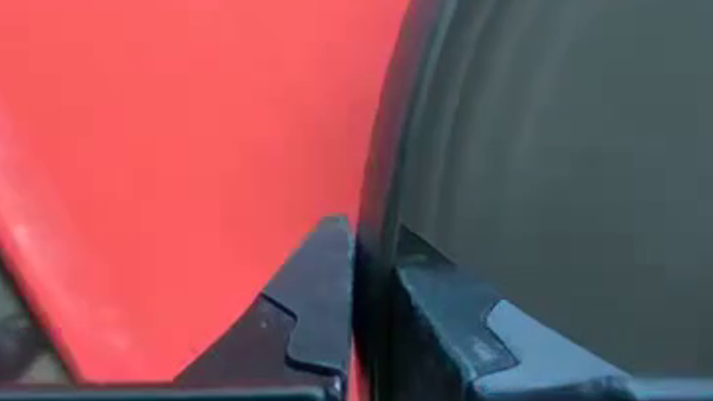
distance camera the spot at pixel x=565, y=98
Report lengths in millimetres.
119 millimetres.
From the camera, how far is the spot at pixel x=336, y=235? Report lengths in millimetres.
97 millimetres.
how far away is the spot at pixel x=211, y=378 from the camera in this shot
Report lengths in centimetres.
5.8 centimetres.
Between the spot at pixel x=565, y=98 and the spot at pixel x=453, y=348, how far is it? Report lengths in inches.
2.7 inches.
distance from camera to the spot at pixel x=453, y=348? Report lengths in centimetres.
6.7 centimetres.
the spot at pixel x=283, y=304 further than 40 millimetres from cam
Yes.
